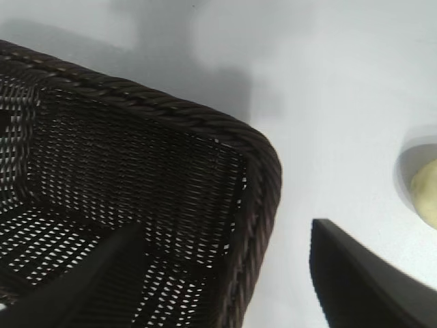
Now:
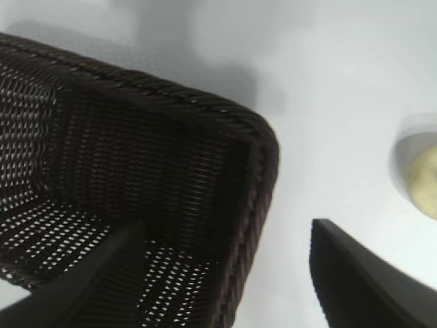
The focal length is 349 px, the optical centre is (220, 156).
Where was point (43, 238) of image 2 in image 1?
[27, 250]
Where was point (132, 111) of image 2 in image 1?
[121, 115]
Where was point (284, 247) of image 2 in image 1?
[284, 262]
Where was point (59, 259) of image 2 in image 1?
[44, 274]
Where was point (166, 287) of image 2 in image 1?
[160, 305]
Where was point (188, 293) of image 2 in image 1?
[182, 312]
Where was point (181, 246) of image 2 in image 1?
[176, 259]
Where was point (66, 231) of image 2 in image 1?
[52, 243]
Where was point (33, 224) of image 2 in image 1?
[16, 234]
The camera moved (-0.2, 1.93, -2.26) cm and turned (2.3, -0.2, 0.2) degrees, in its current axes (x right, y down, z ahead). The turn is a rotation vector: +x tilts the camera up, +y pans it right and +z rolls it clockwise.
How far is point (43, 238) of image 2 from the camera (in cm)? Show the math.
Match in image 1: (27, 250)
Lens distortion: small
With the camera's turn undone = (27, 250) rotated by (-2.3, 0.2, -0.2) degrees = (27, 266)
Parallax in y = 266 - 238 = 28 px
Pixels from centre = 266 - 156 = 110 px
Depth = (focal length · move down - pixels from centre · move ahead) / parallax = (349 · 1.93 - 110 · (-2.26)) / 28 = (673.57 - (-248.6)) / 28 = 922.17 / 28 = 32.9 cm
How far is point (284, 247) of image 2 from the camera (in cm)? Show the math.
Match in image 1: (284, 262)
Lens distortion: small
With the camera's turn undone = (284, 262) rotated by (-2.3, 0.2, -0.2) degrees = (287, 277)
Parallax in y = 277 - 247 = 30 px
Pixels from centre = 277 - 156 = 121 px
Depth = (focal length · move down - pixels from centre · move ahead) / parallax = (349 · 1.93 - 121 · (-2.26)) / 30 = (673.57 - (-273.46)) / 30 = 947.03 / 30 = 31.6 cm
